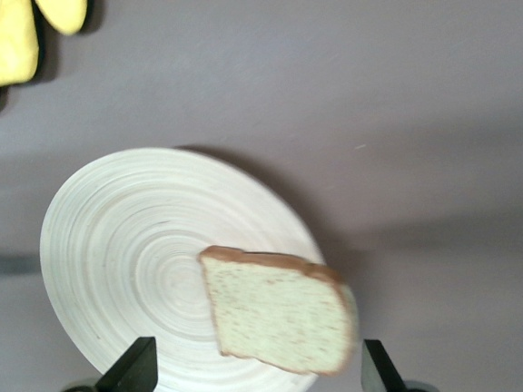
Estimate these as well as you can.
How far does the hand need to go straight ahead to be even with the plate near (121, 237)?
0.196 meters
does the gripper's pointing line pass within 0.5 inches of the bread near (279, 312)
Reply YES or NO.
NO
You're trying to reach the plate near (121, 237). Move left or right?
left
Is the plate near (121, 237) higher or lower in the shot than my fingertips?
higher
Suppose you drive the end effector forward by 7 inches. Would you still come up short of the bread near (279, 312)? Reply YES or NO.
NO
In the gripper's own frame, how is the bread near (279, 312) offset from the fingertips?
right by 0.007 meters / down by 0.034 meters / forward by 0.128 meters
